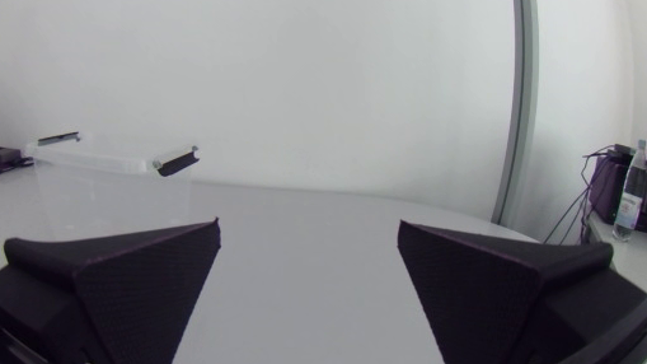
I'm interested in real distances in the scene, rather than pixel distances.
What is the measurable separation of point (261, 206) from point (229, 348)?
42.0 cm

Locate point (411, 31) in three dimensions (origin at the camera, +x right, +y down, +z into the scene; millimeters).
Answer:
(255, -422, 716)

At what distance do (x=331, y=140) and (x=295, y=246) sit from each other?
1.227 ft

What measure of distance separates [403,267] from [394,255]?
4.3 cm

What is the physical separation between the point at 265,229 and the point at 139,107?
54.8 centimetres

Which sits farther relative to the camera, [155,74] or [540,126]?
[540,126]

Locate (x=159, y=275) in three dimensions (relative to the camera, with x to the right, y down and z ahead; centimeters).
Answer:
(-4.1, 2.5, 6.3)

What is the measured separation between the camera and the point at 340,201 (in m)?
0.748

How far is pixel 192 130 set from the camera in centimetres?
74.5

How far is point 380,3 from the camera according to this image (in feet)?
2.247

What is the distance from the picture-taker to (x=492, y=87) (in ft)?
2.573

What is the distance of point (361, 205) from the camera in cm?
72.9

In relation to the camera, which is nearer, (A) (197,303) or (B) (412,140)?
(A) (197,303)

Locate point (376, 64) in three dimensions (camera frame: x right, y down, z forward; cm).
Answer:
(14.9, -31.9, 73.7)

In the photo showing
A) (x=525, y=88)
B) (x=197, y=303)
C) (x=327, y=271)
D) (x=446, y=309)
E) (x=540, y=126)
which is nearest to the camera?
(x=446, y=309)

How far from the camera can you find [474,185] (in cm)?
87.6

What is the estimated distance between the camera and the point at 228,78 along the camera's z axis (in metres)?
0.713

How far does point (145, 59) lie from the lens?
0.667 m

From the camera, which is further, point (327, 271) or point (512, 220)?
point (512, 220)

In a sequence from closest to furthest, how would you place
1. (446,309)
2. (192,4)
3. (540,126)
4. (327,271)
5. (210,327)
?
1. (446,309)
2. (210,327)
3. (327,271)
4. (192,4)
5. (540,126)

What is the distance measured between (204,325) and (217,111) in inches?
23.49

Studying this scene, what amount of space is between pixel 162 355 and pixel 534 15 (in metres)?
0.818

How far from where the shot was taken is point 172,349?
2.57 inches
